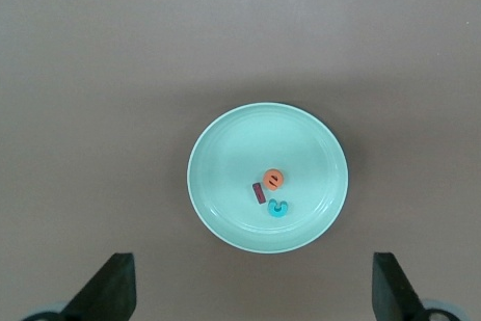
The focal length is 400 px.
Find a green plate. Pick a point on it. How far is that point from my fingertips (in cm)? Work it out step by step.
Where the fingertips would meet: at (255, 261), depth ≈ 16.4 cm
Green plate: at (258, 138), depth ≈ 50.7 cm
Ahead = object depth − fingertip depth = 50.7 − 16.4 = 34.3 cm
Right of the fingertips ≈ -1.8 cm
Down from the fingertips ≈ -2.6 cm
Total distance = √(ahead² + right² + down²) = √(34.3² + (-1.8)² + (-2.6)²) = 34.4 cm
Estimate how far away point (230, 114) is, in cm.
48.6
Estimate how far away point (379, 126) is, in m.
0.508
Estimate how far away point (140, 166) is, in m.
0.520
